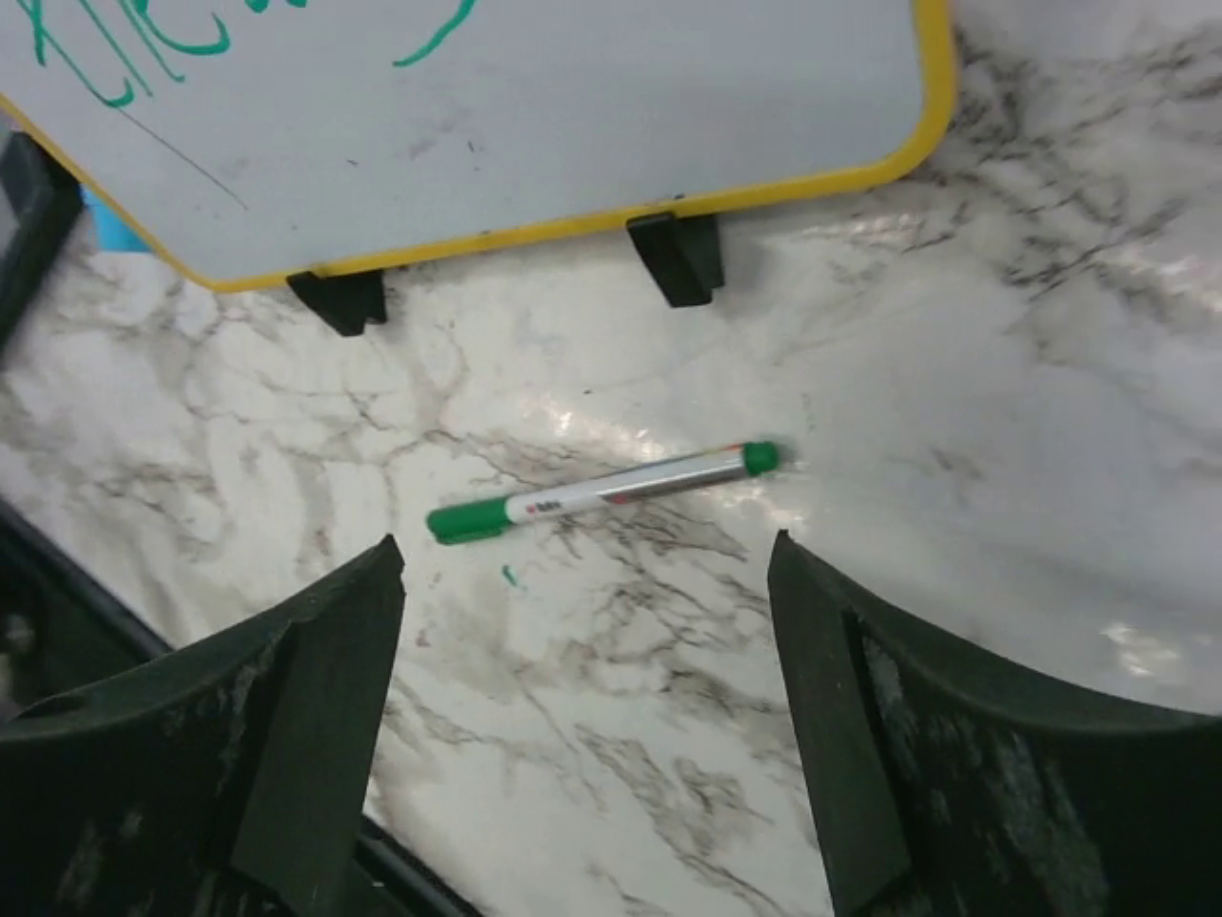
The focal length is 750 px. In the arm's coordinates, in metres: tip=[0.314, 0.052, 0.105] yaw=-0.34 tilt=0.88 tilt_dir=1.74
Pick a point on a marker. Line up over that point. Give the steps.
Marker: pixel (749, 459)
Going straight down, the gripper lands at: (751, 491)
Error right in the image: about 0.004 m
Error up in the image: about 0.011 m
Image right, in the arm's axes = (cos(yaw), sin(yaw)) = (cos(-0.34), sin(-0.34)) = (0.943, -0.333)
Image up, in the arm's axes = (-sin(yaw), cos(yaw)) = (0.333, 0.943)
Move = error right * image right + error up * image up = 0.004 * (0.943, -0.333) + 0.011 * (0.333, 0.943) = (0.007, 0.009) m
Goal = tip + move = (0.314, 0.052) + (0.007, 0.009) = (0.321, 0.061) m
Length of the move = sqrt(0.007^2 + 0.009^2) = 0.011 m
Lined up before moving (within 0.02 m)? 0.011 < 0.02, so yes
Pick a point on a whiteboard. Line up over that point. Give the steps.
Whiteboard: pixel (273, 138)
Going straight down, the gripper lands at: (751, 491)
Error right in the image: about -0.132 m
Error up in the image: about 0.108 m
Image right, in the arm's axes = (cos(yaw), sin(yaw)) = (cos(-0.34), sin(-0.34)) = (0.943, -0.333)
Image up, in the arm's axes = (-sin(yaw), cos(yaw)) = (0.333, 0.943)
Move = error right * image right + error up * image up = -0.132 * (0.943, -0.333) + 0.108 * (0.333, 0.943) = (-0.089, 0.146) m
Goal = tip + move = (0.314, 0.052) + (-0.089, 0.146) = (0.225, 0.198) m
Length of the move = sqrt((-0.089)^2 + 0.146^2) = 0.171 m
Lined up before moving (within 0.02 m)? 0.171 >= 0.02, so no
